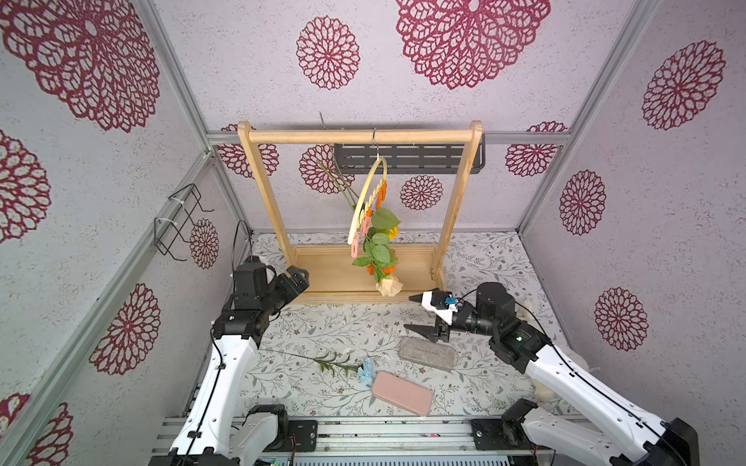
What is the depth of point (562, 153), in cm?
98.0
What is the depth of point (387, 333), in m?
0.945
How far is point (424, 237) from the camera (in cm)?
122.3
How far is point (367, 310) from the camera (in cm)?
100.1
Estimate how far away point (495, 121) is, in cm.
92.6
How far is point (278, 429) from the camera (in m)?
0.649
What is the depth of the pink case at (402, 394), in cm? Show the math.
Physical size: about 17.8 cm
Endpoints: (371, 382), (432, 405)
Size in pixels = sqrt((432 - 371)^2 + (405 - 382)^2) = 65 px
Focal length: about 290 px
Depth = focal length * physical size / size in pixels = 290 * 17.8 / 65 = 79.4 cm
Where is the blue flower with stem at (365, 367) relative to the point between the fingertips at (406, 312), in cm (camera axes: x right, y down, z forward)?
-9.8, 18.3, 14.2
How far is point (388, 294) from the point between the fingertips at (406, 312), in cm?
14.7
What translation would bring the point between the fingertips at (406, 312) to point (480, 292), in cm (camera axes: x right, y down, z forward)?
13.1, -6.0, -11.8
